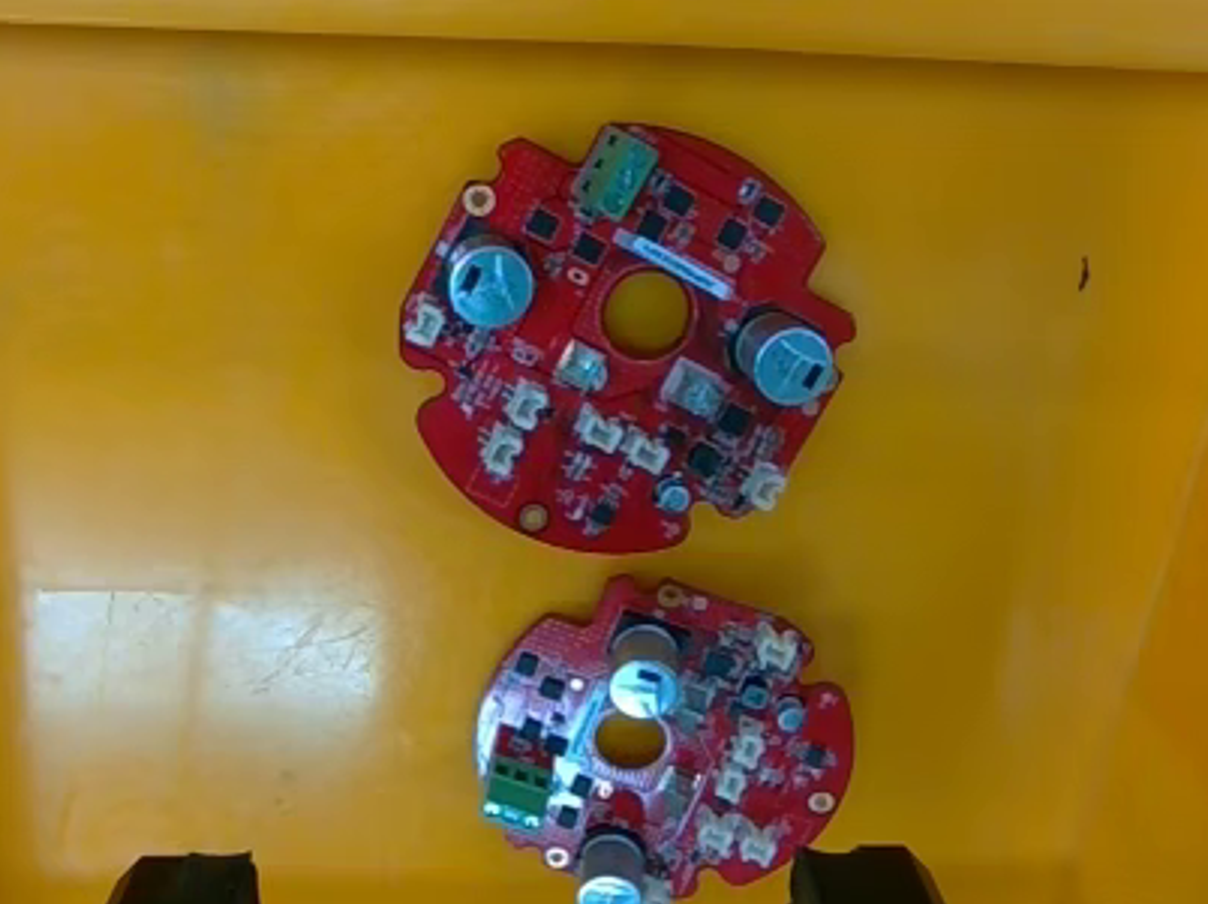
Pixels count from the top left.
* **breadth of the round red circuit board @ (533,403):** 89 mm
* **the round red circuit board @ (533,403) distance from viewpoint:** 245 mm
